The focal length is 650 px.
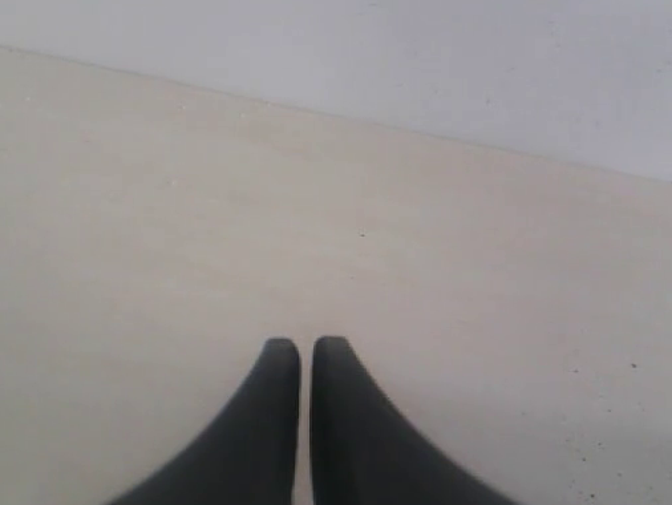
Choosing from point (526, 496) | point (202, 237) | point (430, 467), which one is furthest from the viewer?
point (202, 237)

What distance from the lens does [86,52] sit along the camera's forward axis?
26.07 inches

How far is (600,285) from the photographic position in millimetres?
507

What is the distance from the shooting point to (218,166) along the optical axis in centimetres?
54.4

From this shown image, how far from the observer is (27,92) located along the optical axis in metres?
0.59

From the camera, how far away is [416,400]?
36.8 cm

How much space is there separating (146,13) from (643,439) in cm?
55.3

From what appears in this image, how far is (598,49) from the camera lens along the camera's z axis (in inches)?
24.47

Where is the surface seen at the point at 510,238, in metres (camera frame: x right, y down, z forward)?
(0.142, -0.012, 0.541)

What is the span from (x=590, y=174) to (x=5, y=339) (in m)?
0.56

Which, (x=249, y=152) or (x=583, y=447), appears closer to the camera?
(x=583, y=447)

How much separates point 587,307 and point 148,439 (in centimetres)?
32.0

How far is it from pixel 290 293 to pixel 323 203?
0.12 m

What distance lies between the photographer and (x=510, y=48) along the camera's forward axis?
2.058ft

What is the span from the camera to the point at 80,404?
32.1cm

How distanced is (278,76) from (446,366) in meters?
0.38

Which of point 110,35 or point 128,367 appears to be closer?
point 128,367

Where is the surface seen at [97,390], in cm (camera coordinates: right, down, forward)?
(-12.1, 7.0, 33.1)

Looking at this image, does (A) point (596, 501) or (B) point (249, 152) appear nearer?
(A) point (596, 501)

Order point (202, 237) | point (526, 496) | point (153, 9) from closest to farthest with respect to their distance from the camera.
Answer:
point (526, 496)
point (202, 237)
point (153, 9)

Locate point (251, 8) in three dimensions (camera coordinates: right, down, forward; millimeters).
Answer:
(-81, -233, 622)

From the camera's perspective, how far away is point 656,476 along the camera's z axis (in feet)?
1.17

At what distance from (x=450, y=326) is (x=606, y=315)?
4.88 inches
